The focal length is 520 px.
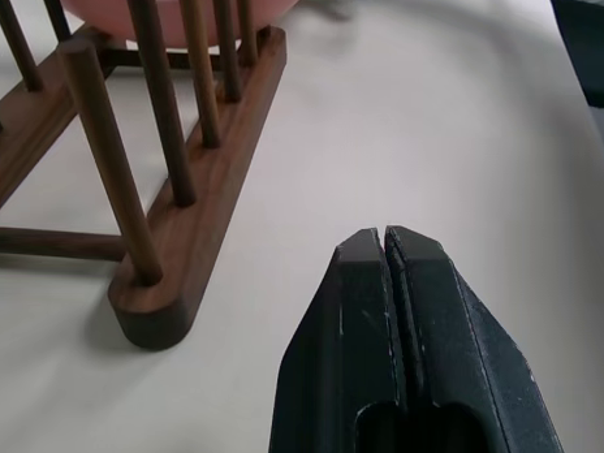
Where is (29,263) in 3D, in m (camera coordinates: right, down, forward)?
(-0.101, 0.014, 0.197)

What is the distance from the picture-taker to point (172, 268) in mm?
168

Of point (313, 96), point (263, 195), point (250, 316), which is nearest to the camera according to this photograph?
point (250, 316)

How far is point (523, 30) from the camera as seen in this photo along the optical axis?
35.0cm

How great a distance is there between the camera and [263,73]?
0.875ft

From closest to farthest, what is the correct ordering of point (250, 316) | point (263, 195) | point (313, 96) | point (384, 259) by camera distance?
1. point (384, 259)
2. point (250, 316)
3. point (263, 195)
4. point (313, 96)

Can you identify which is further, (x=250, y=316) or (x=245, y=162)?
(x=245, y=162)

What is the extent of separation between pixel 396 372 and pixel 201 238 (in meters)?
0.127

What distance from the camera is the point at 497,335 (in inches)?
2.70

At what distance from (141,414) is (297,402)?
4.15 inches

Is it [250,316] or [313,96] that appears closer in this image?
[250,316]

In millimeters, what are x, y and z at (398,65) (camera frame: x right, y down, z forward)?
(60, -99, 309)

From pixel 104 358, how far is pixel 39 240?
2.12 inches

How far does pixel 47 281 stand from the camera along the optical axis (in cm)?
19.0

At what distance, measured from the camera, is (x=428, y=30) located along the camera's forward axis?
346 mm

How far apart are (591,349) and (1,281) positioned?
20.6 centimetres

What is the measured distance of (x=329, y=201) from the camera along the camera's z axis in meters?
0.220

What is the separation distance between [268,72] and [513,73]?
15.2 cm

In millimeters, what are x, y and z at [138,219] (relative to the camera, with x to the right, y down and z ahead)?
(-46, -2, 147)

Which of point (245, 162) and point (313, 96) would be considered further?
point (313, 96)

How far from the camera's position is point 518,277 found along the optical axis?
18.9 centimetres

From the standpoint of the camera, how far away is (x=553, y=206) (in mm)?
217

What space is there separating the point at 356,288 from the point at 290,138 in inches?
7.36
